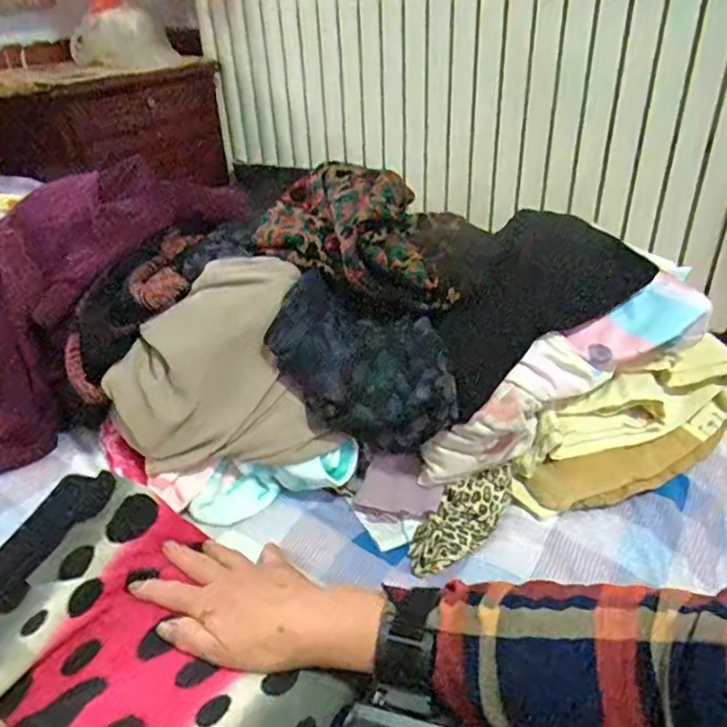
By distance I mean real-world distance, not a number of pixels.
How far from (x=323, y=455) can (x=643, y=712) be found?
0.323m

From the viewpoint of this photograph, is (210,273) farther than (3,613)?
Yes

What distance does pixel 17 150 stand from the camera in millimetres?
1361

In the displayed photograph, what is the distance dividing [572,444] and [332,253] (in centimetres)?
29.7

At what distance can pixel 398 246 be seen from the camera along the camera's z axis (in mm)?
597

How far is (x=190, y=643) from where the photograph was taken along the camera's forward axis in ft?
1.396

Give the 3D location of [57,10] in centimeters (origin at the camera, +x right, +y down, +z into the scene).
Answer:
(-72.5, -83.6, 143.1)

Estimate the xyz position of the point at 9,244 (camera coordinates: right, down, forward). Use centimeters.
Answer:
(-36.0, -12.1, 61.4)

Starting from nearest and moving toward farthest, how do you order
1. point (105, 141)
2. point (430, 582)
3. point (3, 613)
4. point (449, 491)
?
point (3, 613) → point (430, 582) → point (449, 491) → point (105, 141)

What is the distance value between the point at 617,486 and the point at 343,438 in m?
0.253

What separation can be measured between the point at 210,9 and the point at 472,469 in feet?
4.480

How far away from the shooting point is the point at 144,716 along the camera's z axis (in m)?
0.367

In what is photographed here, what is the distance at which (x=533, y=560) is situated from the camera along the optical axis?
513 millimetres

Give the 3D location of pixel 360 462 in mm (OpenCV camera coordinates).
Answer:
(-3, 97, 589)

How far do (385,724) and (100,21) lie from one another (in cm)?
161.6

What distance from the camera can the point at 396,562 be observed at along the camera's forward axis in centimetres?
52.2

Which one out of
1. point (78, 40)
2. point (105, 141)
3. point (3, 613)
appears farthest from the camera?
point (78, 40)

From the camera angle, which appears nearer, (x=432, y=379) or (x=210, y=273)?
(x=432, y=379)

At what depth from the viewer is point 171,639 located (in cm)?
43.5

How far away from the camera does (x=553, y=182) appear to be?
1122 millimetres

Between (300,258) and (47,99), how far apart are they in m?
0.976

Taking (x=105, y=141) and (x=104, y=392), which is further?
(x=105, y=141)

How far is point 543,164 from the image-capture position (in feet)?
3.568
